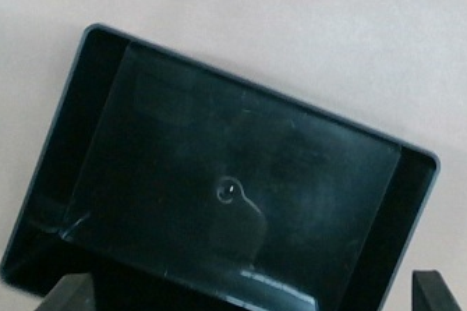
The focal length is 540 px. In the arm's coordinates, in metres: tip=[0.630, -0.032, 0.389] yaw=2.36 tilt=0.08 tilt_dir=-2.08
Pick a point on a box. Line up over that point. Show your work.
Box: at (215, 208)
Going straight down, the gripper lands at: (283, 127)
Gap right in the picture: about -0.071 m
Gap up in the picture: about -0.083 m
Picture right, in the arm's axes = (cos(yaw), sin(yaw)) = (cos(2.36), sin(2.36)) = (-0.710, 0.704)
Picture up, in the arm's axes = (-sin(yaw), cos(yaw)) = (-0.704, -0.710)
Move = gap right * picture right + gap up * picture up = -0.071 * (-0.710, 0.704) + (-0.083) * (-0.704, -0.710) = (0.109, 0.009) m
Target = tip + move = (0.630, -0.032) + (0.109, 0.009) = (0.739, -0.023) m
Length of the move = sqrt(0.109^2 + 0.009^2) = 0.109 m
Lined up before the move (within 0.02 m)? 0.109 >= 0.02, so no
